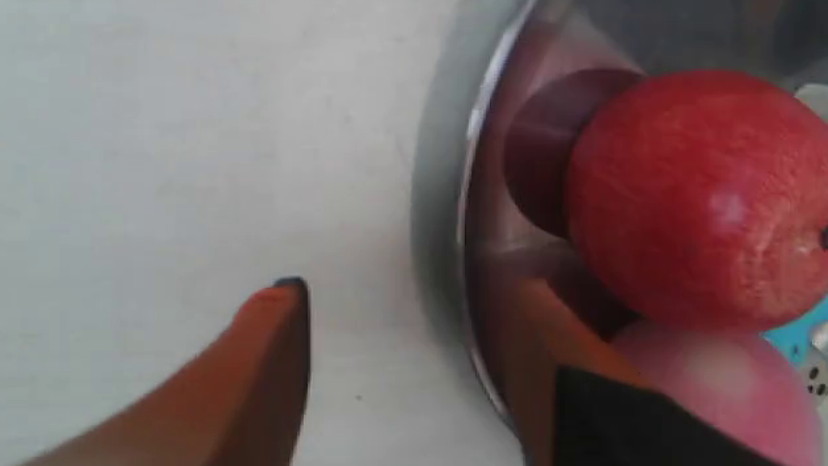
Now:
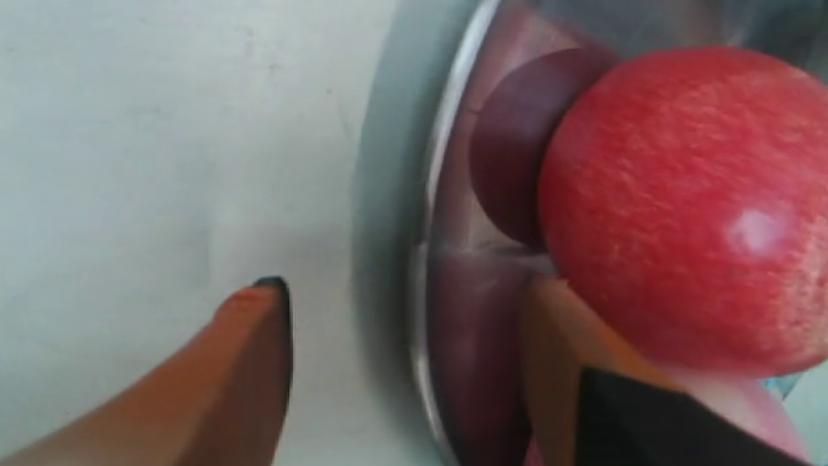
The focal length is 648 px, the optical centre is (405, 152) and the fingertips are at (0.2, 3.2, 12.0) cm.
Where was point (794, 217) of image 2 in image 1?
[737, 205]
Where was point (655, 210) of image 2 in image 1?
[634, 205]
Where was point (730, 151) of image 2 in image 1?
[688, 157]
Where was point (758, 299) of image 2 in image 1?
[713, 269]
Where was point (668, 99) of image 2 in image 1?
[646, 119]
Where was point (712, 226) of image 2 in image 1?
[674, 215]
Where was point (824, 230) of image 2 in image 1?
[763, 214]
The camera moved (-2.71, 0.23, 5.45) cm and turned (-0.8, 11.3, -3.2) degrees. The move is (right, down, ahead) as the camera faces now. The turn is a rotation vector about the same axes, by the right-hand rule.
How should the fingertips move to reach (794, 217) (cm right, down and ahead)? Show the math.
Same point in image 1: (737, 205)
Lens distortion: small
With the camera's turn undone = (737, 205) rotated by (0.8, -11.3, 3.2) degrees = (586, 206)
Disparity in x = 586 - 794 = -208 px
Pixels from centre = 586 - 405 = 181 px
Depth = (focal length * move right - pixels from centre * move ahead) / disparity = (648 * (-2.71) - 181 * 5.45) / (-208) = (-1756.08 - 986.45) / (-208) = -2742.53 / (-208) = 13.2 cm
Right of the camera = (x - centre x) * depth / focal length = (794 - 405) * 13.2 / 648 = 7.9 cm
Down from the camera = (y - centre y) * depth / focal length = (217 - 152) * 13.2 / 648 = 1.3 cm
From the fingertips = (right, down, depth) - fingertips = (7.9, 1.3, 13.2) - (0.2, 3.2, 12.0) = (7.7, -1.9, 1.2) cm
Is that point where the fingertips would close? no
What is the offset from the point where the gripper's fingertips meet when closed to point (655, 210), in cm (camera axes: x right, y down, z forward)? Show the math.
Same point in image 1: (634, 205)
Lens distortion: small
With the camera's turn undone = (634, 205) rotated by (0.8, -11.3, 3.2) degrees = (495, 202)
Disparity in x = 495 - 655 = -160 px
Pixels from centre = 495 - 405 = 90 px
Depth = (focal length * move right - pixels from centre * move ahead) / disparity = (648 * (-2.71) - 90 * 5.45) / (-160) = (-1756.08 - 490.5) / (-160) = -2246.58 / (-160) = 14.0 cm
Right of the camera = (x - centre x) * depth / focal length = (655 - 405) * 14.0 / 648 = 5.4 cm
Down from the camera = (y - centre y) * depth / focal length = (210 - 152) * 14.0 / 648 = 1.3 cm
From the fingertips = (right, down, depth) - fingertips = (5.4, 1.3, 14.0) - (0.2, 3.2, 12.0) = (5.2, -1.9, 2.0) cm
Is that point where the fingertips would close? no
